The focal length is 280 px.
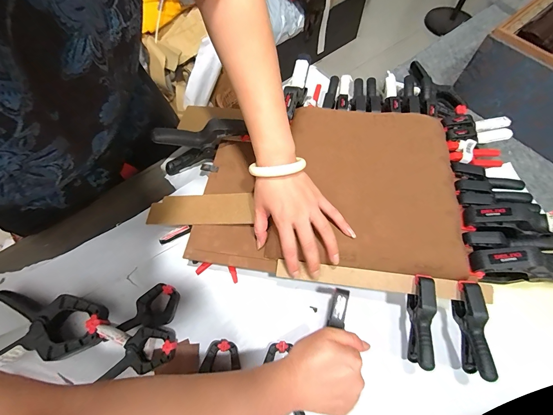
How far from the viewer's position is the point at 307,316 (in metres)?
0.44

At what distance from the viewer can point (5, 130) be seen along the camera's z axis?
17.2cm

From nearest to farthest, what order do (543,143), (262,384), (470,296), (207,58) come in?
(262,384)
(470,296)
(543,143)
(207,58)

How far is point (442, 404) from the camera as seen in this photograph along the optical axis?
1.250ft

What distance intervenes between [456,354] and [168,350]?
16.17 inches

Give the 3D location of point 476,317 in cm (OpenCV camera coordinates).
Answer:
(25.2, 13.8, 35.0)

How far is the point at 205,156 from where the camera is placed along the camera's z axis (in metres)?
0.54

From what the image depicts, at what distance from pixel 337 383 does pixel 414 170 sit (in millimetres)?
317

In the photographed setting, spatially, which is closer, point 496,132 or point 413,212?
point 413,212

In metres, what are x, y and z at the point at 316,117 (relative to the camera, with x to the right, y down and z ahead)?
(0.073, -0.165, 0.512)

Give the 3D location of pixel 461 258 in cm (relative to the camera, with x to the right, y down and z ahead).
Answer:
(25.2, 6.9, 37.9)

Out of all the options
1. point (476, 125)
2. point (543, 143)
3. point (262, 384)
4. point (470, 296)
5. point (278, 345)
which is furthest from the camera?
point (543, 143)

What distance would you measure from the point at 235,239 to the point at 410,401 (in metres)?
0.34

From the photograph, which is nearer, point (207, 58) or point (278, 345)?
point (278, 345)

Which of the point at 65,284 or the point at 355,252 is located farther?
the point at 65,284

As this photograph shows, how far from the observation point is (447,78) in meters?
0.67

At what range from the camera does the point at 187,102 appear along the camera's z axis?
122.4 centimetres

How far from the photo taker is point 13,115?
0.17 m

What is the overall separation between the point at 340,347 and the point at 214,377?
5.81 inches

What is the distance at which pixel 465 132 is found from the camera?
0.49 m

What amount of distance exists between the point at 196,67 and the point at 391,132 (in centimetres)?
97.6

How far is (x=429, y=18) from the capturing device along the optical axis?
2062 mm

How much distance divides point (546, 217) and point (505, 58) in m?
0.33
